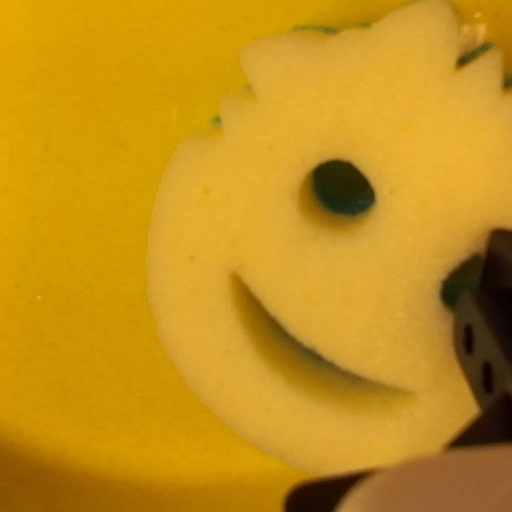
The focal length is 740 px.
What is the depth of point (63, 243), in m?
0.20
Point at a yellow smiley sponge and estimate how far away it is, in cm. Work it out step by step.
Pixel: (379, 155)
Opposite edges: (230, 427), (480, 46)
Size in the image = √((480 − 230)² + (427 − 46)²) = 456 px
Actual size ≈ 9.8 cm
Depth = focal length × actual size ÷ size in the image = 740 × 9.8 ÷ 456 = 15.9 cm
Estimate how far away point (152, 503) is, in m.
0.22
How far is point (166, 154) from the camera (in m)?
0.19
